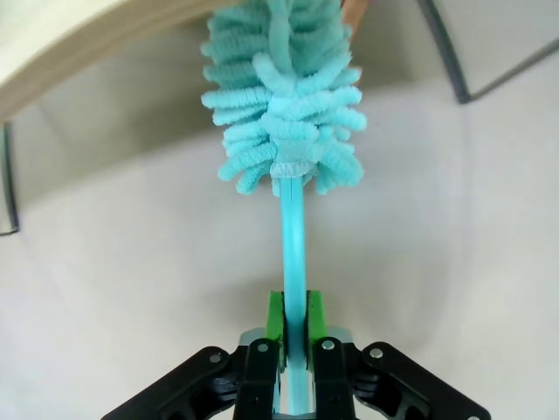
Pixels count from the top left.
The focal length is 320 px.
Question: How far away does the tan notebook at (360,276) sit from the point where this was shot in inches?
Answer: Can't see any tan notebook

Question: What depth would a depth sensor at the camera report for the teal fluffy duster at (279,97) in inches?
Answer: 5

